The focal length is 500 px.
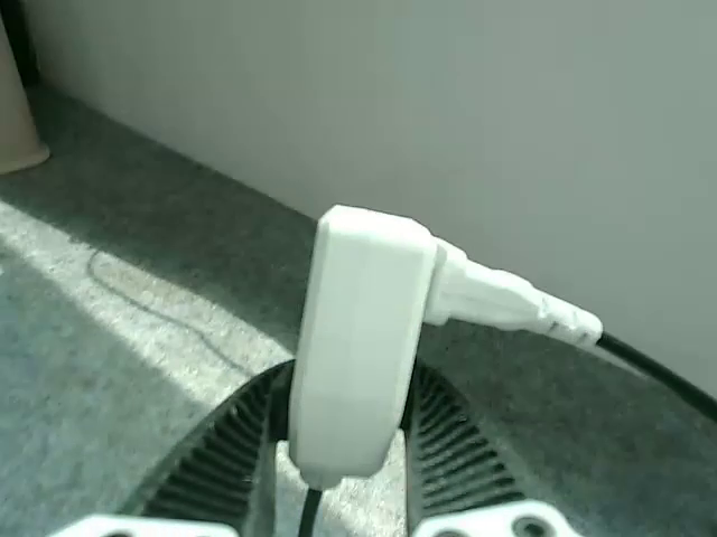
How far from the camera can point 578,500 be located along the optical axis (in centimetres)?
22.1

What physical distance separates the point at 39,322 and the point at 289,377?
8.76 inches

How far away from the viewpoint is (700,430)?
0.836 feet

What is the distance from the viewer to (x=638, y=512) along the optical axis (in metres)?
0.220

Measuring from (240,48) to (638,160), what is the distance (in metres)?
0.246

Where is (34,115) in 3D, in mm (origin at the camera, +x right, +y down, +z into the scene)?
(-296, -135, 443)

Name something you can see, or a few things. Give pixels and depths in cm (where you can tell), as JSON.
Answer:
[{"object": "white outlet socket block", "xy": [364, 326], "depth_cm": 9.7}, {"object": "white plug", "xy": [505, 299]}]

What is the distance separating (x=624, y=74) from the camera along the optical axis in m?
0.211

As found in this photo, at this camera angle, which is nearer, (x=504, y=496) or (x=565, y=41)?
(x=504, y=496)

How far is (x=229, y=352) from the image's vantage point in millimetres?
266

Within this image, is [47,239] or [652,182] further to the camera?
[47,239]

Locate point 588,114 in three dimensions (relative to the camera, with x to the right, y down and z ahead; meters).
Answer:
(0.097, -0.069, 0.227)

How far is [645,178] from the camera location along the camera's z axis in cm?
22.7

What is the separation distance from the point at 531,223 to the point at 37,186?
1.116 ft

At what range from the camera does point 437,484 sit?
0.084m

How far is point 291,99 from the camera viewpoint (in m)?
0.324

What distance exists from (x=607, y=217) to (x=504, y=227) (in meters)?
0.054

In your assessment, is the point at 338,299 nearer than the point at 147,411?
Yes
